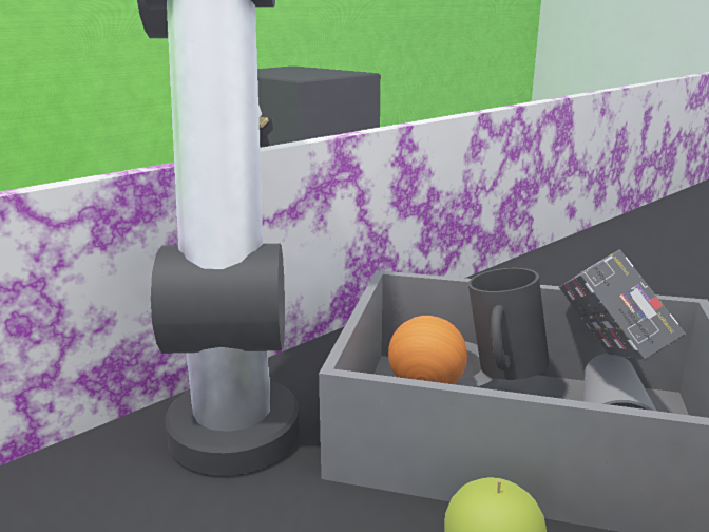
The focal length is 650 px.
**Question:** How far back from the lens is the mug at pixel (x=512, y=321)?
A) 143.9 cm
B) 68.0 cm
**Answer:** B

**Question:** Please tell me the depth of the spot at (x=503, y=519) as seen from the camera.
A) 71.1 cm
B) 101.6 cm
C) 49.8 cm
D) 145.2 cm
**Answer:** C

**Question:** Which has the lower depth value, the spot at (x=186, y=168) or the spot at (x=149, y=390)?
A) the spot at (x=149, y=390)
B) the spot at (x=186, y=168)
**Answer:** B

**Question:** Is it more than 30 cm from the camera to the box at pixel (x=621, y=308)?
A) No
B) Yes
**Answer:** B

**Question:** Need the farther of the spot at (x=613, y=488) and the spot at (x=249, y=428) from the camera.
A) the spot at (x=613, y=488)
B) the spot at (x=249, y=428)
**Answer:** B

